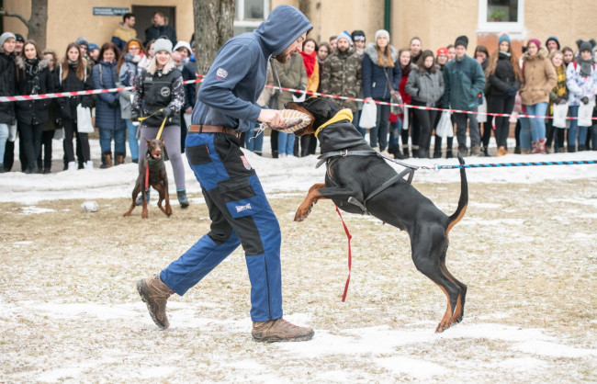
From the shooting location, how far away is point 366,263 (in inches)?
264

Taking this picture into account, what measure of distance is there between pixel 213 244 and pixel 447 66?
945cm

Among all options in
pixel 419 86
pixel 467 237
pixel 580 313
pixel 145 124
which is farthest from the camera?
pixel 419 86

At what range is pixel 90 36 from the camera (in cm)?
1683

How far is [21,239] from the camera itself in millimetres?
7688

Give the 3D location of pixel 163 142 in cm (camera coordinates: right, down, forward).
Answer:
(-146, -53, 902)

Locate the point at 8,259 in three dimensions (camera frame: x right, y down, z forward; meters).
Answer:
(-2.37, 0.55, 6.83)

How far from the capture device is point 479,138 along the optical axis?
546 inches

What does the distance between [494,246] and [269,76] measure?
5921 millimetres

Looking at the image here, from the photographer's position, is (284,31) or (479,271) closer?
(284,31)

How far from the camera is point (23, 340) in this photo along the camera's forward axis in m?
4.71

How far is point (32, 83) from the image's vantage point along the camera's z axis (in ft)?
37.0

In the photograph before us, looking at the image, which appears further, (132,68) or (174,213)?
(132,68)

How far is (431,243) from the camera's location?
15.2 feet

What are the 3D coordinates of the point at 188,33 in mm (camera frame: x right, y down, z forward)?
(-2313, -3340, 17594)

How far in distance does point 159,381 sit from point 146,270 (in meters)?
2.52

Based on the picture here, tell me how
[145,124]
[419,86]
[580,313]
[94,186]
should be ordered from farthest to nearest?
[419,86] > [94,186] > [145,124] > [580,313]

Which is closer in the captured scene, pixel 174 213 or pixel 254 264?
pixel 254 264

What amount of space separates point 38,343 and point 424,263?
2203 millimetres

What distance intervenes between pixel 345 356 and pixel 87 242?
3881 mm

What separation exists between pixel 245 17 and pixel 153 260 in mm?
11923

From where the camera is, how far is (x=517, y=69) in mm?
13828

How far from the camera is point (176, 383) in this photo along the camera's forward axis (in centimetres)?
398
